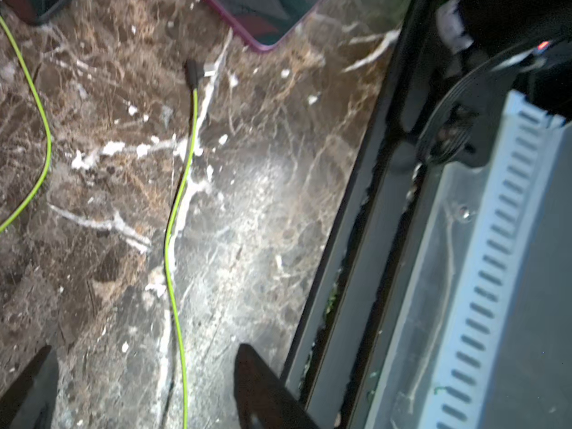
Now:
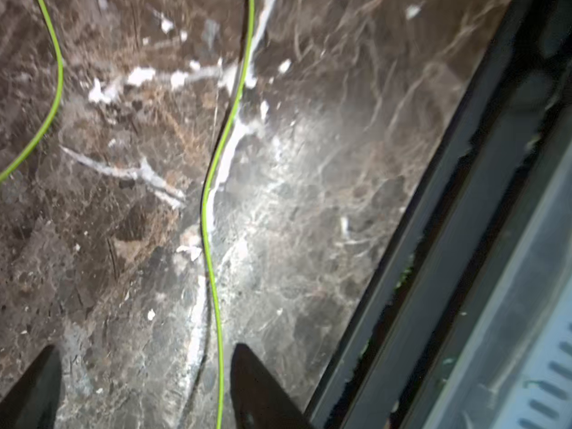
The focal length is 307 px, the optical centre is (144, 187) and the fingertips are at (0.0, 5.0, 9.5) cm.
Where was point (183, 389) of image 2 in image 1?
[155, 416]
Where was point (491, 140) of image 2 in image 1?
[380, 192]
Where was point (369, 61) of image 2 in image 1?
[285, 135]
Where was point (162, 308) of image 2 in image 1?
[134, 341]
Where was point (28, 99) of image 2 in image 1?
[22, 167]
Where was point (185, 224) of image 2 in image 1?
[152, 266]
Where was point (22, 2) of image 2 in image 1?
[20, 93]
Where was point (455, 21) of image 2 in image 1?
[343, 106]
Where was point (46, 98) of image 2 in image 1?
[37, 166]
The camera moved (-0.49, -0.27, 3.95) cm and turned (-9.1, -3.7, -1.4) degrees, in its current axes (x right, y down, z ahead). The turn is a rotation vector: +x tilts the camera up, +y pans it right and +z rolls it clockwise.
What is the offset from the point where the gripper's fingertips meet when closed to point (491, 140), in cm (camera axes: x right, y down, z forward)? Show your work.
In image 1: (380, 192)
Lens distortion: small
With the camera's turn undone = (380, 192) rotated by (9.1, 3.7, 1.4) degrees = (416, 148)
Disparity in x = 416 − 491 = -75 px
Pixels from centre = 416 − 144 = 272 px
Depth = (focal length × move right − pixels from centre × move ahead) / disparity = (307 × (-0.49) − 272 × 3.95) / (-75) = (-150.43 − 1074.4) / (-75) = -1224.83 / (-75) = 16.3 cm
Right of the camera ≈ 18.5 cm
Down from the camera ≈ -2.3 cm
From the fingertips = (right, down, depth) − fingertips = (18.5, -2.3, 16.3) − (0.0, 5.0, 9.5) = (18.5, -7.3, 6.8) cm
Would the fingertips close on that exact spot? no
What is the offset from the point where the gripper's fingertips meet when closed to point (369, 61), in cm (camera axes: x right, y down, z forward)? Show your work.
In image 1: (285, 135)
Lens distortion: small
With the camera's turn undone = (285, 135) rotated by (9.1, 3.7, 1.4) degrees = (318, 84)
Disparity in x = 318 − 369 = -51 px
Pixels from centre = 318 − 144 = 174 px
Depth = (focal length × move right − pixels from centre × move ahead) / disparity = (307 × (-0.49) − 174 × 3.95) / (-51) = (-150.43 − 687.3) / (-51) = -837.73 / (-51) = 16.4 cm
Right of the camera ≈ 12.1 cm
Down from the camera ≈ -6.3 cm
From the fingertips = (right, down, depth) − fingertips = (12.1, -6.3, 16.4) − (0.0, 5.0, 9.5) = (12.1, -11.3, 6.9) cm
Would the fingertips close on that exact spot? no
